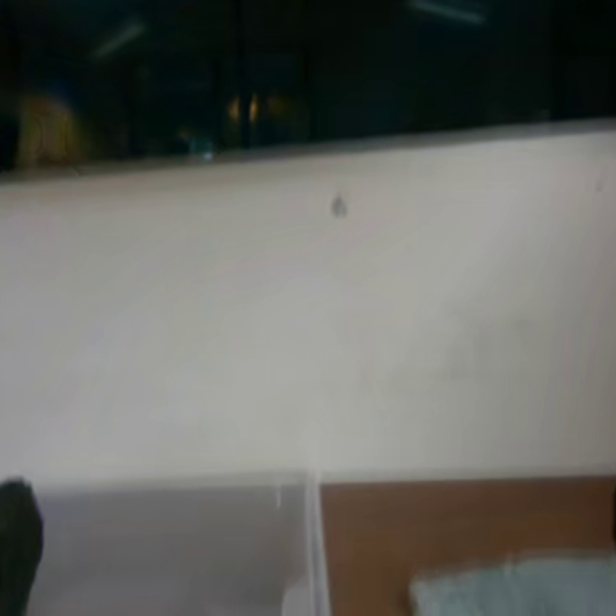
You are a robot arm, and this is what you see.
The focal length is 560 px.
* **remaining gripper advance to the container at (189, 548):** 24.5 cm
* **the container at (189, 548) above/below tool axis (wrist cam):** Down: 28.4 cm
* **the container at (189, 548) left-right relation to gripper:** Left
